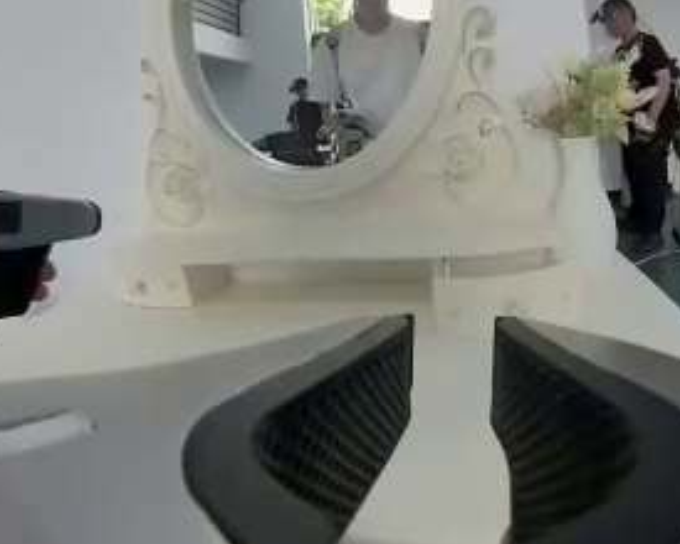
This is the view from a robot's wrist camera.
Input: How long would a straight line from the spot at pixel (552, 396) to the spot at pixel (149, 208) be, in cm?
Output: 78.1cm
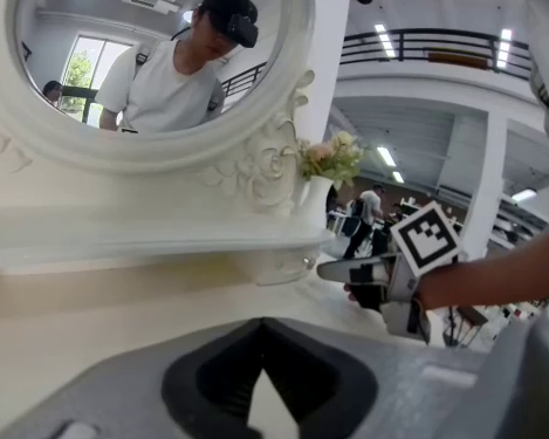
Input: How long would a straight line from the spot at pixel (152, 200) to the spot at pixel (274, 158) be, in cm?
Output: 22.7cm
